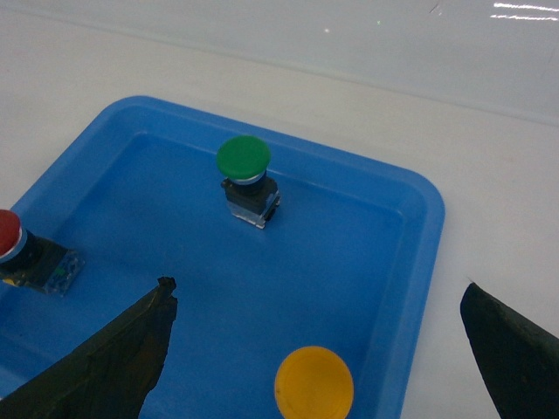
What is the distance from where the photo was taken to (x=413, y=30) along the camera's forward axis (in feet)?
1.20

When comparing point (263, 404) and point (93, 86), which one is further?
point (93, 86)

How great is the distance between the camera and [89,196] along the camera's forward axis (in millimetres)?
330

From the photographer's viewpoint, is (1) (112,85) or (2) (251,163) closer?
(2) (251,163)

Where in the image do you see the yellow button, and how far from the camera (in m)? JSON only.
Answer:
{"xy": [314, 382], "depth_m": 0.171}

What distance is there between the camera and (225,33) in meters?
0.44

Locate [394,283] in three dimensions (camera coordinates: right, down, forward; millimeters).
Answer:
(81, 49, 263)

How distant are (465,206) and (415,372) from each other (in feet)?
0.50

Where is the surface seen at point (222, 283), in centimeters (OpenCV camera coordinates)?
(-5.1, 5.2, 27.9)

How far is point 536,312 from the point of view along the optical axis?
0.26m

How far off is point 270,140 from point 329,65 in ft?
0.54

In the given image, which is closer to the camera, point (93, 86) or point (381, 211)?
point (381, 211)

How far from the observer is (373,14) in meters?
0.37

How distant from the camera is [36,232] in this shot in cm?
29.9

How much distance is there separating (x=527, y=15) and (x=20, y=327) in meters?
0.51

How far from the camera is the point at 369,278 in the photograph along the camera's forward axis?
27.5cm

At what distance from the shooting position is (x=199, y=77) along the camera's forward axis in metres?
0.42

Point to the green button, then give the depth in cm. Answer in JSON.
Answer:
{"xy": [243, 157], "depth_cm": 24.6}

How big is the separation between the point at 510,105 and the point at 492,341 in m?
0.37
